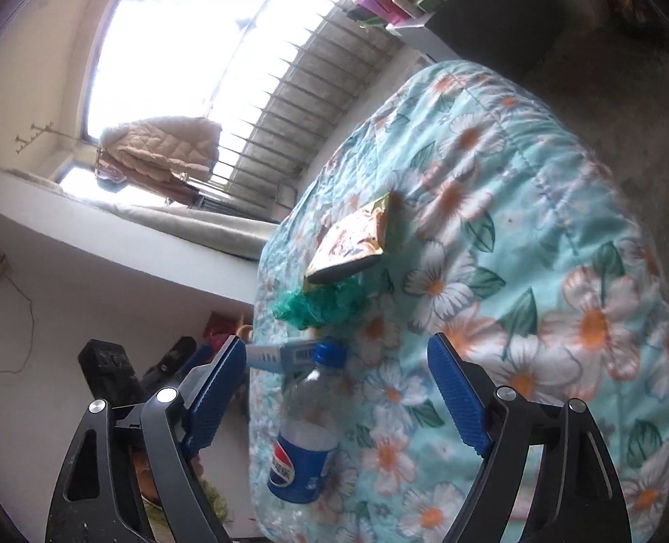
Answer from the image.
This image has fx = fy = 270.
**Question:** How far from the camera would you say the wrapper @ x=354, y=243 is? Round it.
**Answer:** I'd say 26 cm.

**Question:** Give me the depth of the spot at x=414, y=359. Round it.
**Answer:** 20 cm from the camera.

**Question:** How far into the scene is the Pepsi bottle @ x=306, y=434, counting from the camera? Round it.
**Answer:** About 24 cm from the camera.

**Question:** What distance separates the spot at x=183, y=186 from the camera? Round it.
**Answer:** 171 cm from the camera.

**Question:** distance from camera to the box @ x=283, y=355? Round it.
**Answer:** Somewhere near 27 cm.

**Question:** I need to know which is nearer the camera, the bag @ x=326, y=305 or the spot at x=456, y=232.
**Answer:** Looks like the spot at x=456, y=232.

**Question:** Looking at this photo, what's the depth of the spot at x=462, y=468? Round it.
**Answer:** 14 cm from the camera.

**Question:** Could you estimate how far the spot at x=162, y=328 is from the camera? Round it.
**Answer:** Maybe 138 cm.

